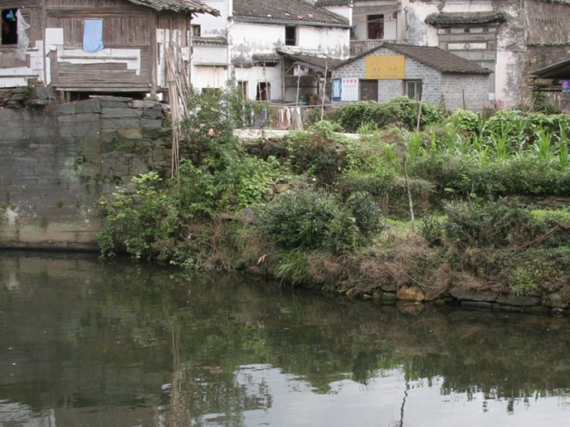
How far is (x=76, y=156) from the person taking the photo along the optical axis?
18983 mm

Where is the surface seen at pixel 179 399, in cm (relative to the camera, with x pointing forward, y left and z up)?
(1053, 112, -198)

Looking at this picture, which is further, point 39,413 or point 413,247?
point 413,247

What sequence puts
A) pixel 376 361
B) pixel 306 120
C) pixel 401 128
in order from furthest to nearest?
pixel 306 120, pixel 401 128, pixel 376 361

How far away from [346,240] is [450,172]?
2.78 m

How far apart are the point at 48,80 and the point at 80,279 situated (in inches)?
188

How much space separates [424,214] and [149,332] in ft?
18.2

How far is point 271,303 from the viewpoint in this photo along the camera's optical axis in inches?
585

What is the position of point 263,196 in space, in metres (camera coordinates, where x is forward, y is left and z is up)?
(17.54, 0.38, 0.30)

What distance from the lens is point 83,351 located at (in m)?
12.4

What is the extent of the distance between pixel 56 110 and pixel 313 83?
20134mm

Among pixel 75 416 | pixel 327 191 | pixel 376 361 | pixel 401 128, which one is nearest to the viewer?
pixel 75 416

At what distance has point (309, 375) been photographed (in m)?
11.4

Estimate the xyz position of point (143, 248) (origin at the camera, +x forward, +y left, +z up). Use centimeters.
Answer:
(1792, 257, -63)

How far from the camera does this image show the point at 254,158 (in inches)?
725

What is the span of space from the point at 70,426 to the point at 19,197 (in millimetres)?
10604

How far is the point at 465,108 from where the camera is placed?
31.8 metres

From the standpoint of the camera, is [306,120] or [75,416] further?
[306,120]

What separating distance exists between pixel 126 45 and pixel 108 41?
382 millimetres

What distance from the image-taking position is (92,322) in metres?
13.9

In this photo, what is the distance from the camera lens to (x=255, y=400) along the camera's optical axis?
10.4 m

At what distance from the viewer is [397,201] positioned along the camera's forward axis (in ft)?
55.6

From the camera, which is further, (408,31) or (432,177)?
(408,31)
